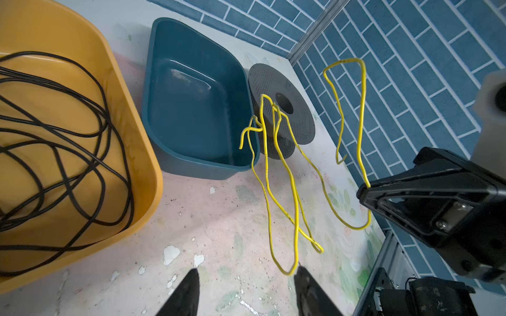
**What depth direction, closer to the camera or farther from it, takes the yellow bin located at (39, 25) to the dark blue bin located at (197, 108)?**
farther

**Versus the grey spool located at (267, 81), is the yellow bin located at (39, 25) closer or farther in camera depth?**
closer

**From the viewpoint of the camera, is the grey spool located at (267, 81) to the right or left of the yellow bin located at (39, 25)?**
right

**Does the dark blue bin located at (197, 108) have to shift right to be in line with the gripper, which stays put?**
yes

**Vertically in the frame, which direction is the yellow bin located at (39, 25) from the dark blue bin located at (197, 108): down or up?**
up

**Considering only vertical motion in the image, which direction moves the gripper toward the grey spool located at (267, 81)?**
up

